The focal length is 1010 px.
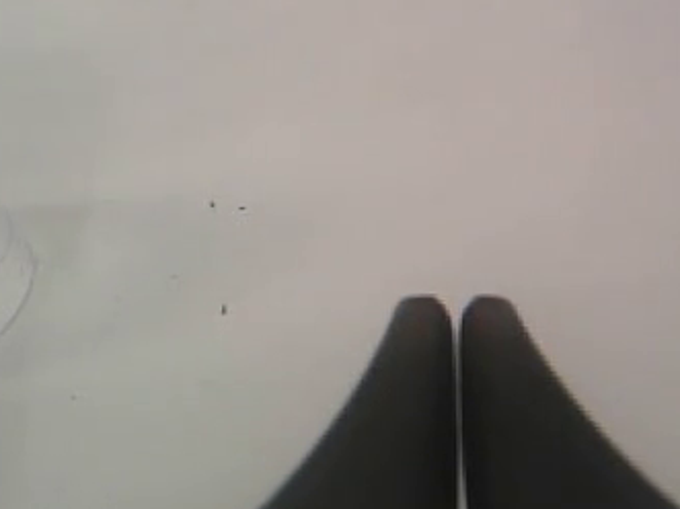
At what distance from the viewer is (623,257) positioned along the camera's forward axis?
1.142 ft

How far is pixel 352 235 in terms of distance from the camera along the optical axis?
0.379 meters

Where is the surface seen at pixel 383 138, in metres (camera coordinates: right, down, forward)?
(0.018, -0.048, 0.417)

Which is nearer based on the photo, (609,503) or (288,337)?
(609,503)

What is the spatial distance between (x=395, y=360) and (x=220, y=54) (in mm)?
394

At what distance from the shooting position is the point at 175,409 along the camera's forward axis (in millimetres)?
336

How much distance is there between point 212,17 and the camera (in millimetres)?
507

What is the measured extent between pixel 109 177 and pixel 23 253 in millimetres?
50

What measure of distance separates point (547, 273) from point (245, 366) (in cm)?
10.6

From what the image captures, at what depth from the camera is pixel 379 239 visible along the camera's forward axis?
374 millimetres

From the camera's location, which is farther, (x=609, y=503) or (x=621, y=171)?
(x=621, y=171)

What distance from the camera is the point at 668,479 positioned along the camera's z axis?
0.288 metres

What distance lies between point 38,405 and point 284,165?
0.130 metres

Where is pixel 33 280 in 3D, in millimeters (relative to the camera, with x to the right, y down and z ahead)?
(-112, 8, 389)

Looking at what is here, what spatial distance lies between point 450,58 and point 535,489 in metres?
0.388

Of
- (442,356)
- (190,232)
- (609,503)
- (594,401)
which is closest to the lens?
(609,503)

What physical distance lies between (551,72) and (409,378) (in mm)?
356

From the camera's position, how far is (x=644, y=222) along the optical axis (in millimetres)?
358

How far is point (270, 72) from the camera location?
0.463 m

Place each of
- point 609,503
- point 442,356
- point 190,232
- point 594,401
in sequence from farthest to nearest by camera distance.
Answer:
point 190,232 > point 594,401 > point 442,356 > point 609,503

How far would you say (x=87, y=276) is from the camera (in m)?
0.387

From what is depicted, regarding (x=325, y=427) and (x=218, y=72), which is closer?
(x=325, y=427)

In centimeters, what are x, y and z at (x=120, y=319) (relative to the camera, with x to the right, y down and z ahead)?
(-7.6, 2.2, 36.8)
